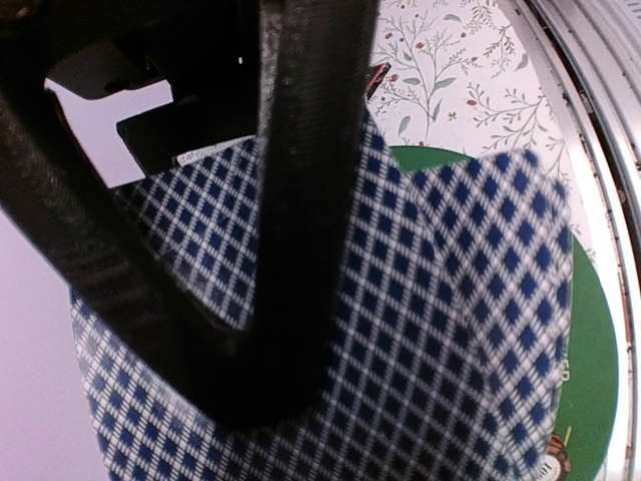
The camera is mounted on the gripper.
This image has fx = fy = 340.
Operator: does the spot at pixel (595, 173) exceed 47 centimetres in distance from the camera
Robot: No.
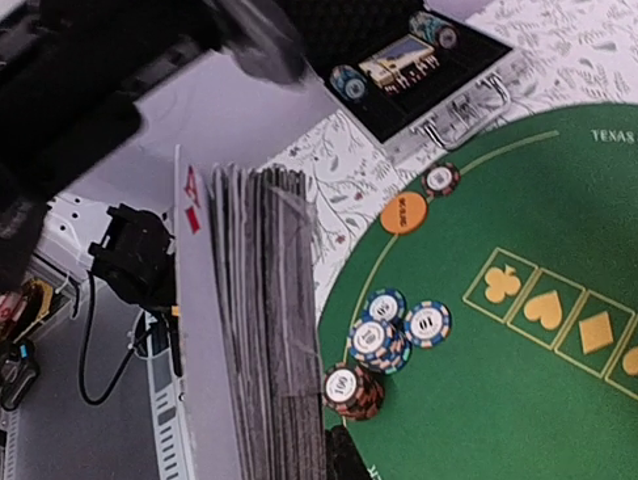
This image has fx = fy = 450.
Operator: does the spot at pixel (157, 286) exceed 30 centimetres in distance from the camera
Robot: Yes.
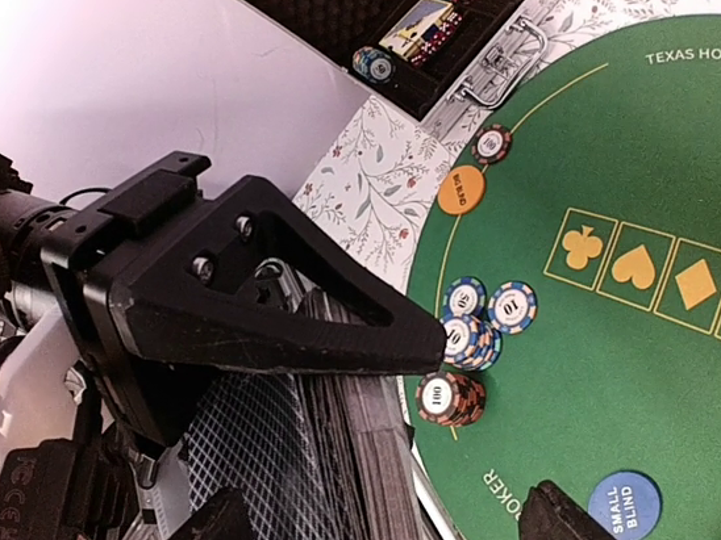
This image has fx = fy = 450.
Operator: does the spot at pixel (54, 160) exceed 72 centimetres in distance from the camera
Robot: No.
